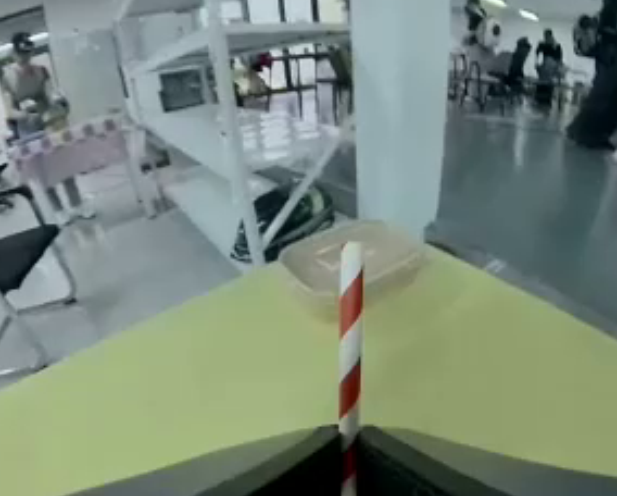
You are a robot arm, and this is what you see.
The distance between the lens and point <222, 201> is 2.0 m.
The distance between the lens and point <568, 142> is 2.4 m.
From the lens, point <131, 135> is about 2.0 m away.
The scene depth at point <392, 135> is 1.0 m.
Measured in 3D, the distance from point <131, 135> to point <392, 135> is 1.8 m.
Out of point <107, 231> and point <537, 273>, the one further from the camera is point <107, 231>.
